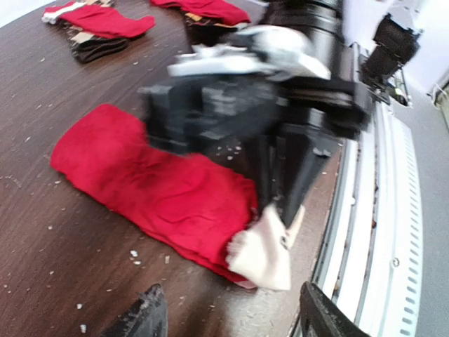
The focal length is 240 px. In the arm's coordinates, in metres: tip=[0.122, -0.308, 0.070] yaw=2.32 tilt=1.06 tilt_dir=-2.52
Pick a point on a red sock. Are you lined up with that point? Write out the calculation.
Red sock: at (191, 203)
Where the gripper would land if lowered vertically: (213, 304)
Error right in the picture: about -0.021 m
Error up in the picture: about 0.067 m
Picture right, in the arm's axes = (cos(yaw), sin(yaw)) = (cos(2.32), sin(2.32)) = (-0.681, 0.732)
Picture up, in the arm's axes = (-sin(yaw), cos(yaw)) = (-0.732, -0.681)
Move = error right * picture right + error up * picture up = -0.021 * (-0.681, 0.732) + 0.067 * (-0.732, -0.681) = (-0.035, -0.061) m
Target = tip + move = (0.122, -0.308) + (-0.035, -0.061) = (0.087, -0.369) m
Length of the move = sqrt((-0.035)^2 + (-0.061)^2) = 0.070 m
Lined up (within 0.02 m)? 0.070 >= 0.02, so no
